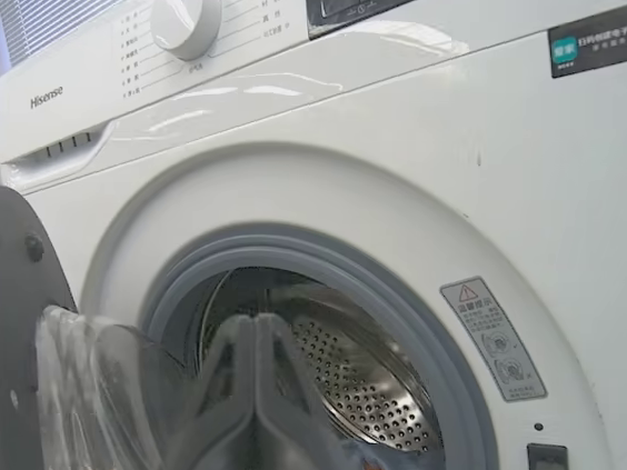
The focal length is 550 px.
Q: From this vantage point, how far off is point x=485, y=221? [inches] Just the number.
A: 12.0
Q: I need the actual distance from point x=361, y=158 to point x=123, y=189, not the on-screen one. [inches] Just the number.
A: 8.3
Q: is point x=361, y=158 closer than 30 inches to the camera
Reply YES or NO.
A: YES
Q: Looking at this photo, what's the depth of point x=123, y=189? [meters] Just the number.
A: 0.432
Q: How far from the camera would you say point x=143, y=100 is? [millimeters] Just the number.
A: 419
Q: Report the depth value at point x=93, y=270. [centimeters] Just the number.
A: 47.1
